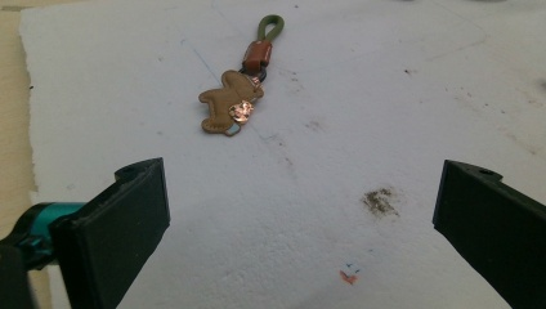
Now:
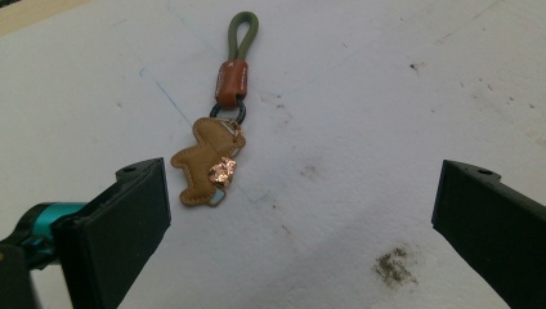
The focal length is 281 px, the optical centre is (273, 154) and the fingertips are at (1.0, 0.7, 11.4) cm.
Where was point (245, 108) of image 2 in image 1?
[266, 73]
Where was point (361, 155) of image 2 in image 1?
[358, 121]
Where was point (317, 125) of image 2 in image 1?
[324, 96]
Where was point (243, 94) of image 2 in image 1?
[266, 63]
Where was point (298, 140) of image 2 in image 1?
[306, 104]
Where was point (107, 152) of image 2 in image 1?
[145, 88]
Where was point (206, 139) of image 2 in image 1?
[232, 85]
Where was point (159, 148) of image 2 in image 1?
[188, 92]
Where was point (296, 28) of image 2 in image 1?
[314, 33]
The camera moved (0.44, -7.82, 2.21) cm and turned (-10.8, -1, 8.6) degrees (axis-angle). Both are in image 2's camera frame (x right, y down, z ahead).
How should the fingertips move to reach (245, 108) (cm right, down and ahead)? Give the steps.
Same point in image 1: (266, 73)
Lens distortion: small
With the camera's turn undone = (266, 73) rotated by (10.8, 1, -8.6) degrees = (253, 14)
Shift in y = 14 − 108 = -94 px
Pixels from centre = 14 − 154 = -140 px
Depth = (focal length × move down − pixels from centre × move ahead) ÷ shift = (281 × (-7.82) − (-140) × 2.21) ÷ (-94) = (-2197.42 − (-309.4)) ÷ (-94) = -1888.02 ÷ (-94) = 20.1 cm
Right of the camera = (x − centre x) × depth ÷ focal length = (245 − 273) × 20.1 ÷ 281 = -2.0 cm
Down from the camera = (y − centre y) × depth ÷ focal length = (108 − 154) × 20.1 ÷ 281 = -3.3 cm
From the fingertips = (right, down, depth) − fingertips = (-2.0, -3.3, 20.1) − (1.0, 0.7, 11.4) = (-3.0, -4.0, 8.7) cm
Between the fingers? no
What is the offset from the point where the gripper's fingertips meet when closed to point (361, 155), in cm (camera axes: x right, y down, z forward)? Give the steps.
Same point in image 1: (358, 121)
Lens distortion: small
With the camera's turn undone = (358, 121) rotated by (10.8, 1, -8.6) degrees = (357, 52)
Shift in y = 52 − 155 = -103 px
Pixels from centre = 52 − 154 = -102 px
Depth = (focal length × move down − pixels from centre × move ahead) ÷ shift = (281 × (-7.82) − (-102) × 2.21) ÷ (-103) = (-2197.42 − (-225.42)) ÷ (-103) = -1972 ÷ (-103) = 19.1 cm
Right of the camera = (x − centre x) × depth ÷ focal length = (361 − 273) × 19.1 ÷ 281 = 6.0 cm
Down from the camera = (y − centre y) × depth ÷ focal length = (155 − 154) × 19.1 ÷ 281 = 0.1 cm
From the fingertips = (right, down, depth) − fingertips = (6.0, 0.1, 19.1) − (1.0, 0.7, 11.4) = (5.0, -0.6, 7.7) cm
Between the fingers? no
